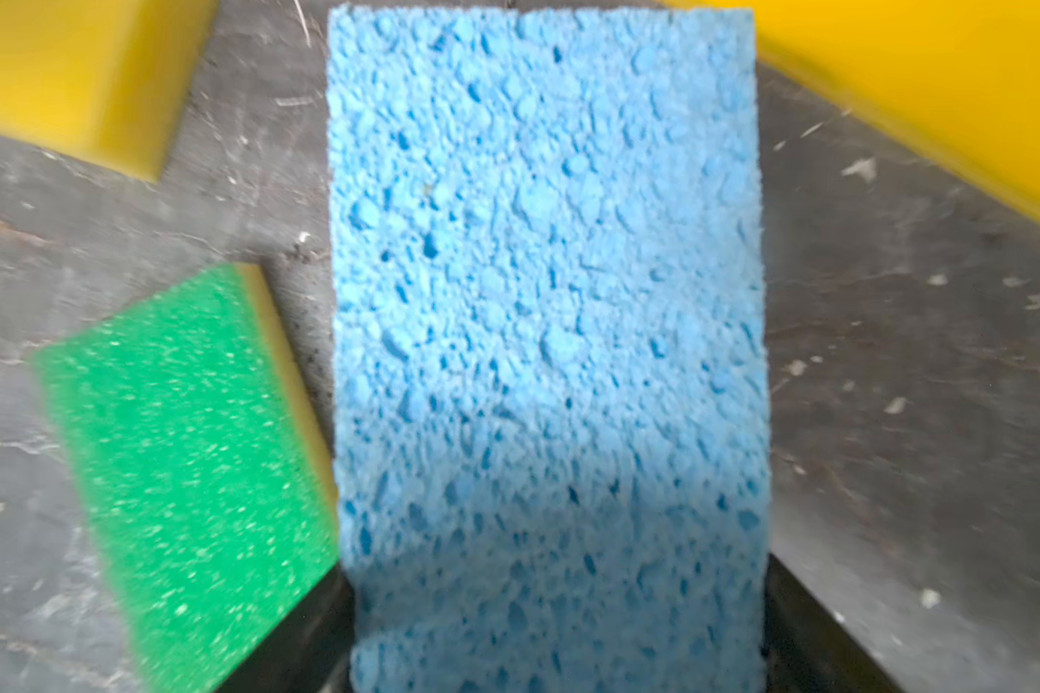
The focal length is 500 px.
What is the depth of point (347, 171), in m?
0.081
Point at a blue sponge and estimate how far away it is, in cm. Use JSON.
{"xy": [551, 364], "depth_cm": 8.1}
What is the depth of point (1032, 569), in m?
0.175
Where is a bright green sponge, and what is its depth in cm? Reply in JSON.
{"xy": [175, 394], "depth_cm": 16.1}
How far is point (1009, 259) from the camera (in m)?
0.183
